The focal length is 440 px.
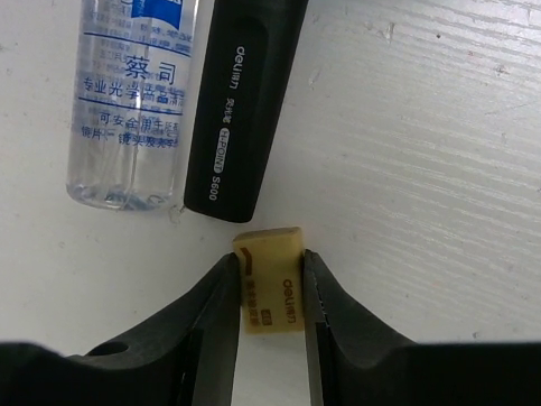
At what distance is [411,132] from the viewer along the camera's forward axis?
0.135 meters

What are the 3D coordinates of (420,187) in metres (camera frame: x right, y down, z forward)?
(0.047, -0.005, 0.138)

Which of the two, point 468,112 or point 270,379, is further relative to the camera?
point 270,379

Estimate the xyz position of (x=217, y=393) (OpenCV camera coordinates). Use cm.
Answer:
(-1.3, 4.5, 10.6)

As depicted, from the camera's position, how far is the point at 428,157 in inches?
5.35

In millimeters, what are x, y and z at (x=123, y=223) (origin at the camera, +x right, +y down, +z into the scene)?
(-53, 7, 162)

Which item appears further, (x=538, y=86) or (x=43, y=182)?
(x=43, y=182)

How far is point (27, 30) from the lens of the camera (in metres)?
0.156

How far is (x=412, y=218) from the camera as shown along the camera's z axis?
14.0 cm

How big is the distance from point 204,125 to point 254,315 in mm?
64

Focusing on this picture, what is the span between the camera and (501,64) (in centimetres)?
12.7

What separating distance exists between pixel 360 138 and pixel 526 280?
0.069 metres

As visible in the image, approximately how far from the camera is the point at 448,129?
0.436 ft

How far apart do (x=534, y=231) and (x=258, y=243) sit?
86mm

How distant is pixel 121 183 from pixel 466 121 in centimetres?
10.5

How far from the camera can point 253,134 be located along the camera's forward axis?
13.5 cm

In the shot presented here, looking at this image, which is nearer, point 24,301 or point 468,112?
point 468,112

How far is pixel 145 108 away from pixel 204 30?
36 millimetres

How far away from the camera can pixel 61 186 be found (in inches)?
6.48

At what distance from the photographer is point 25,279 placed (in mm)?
175
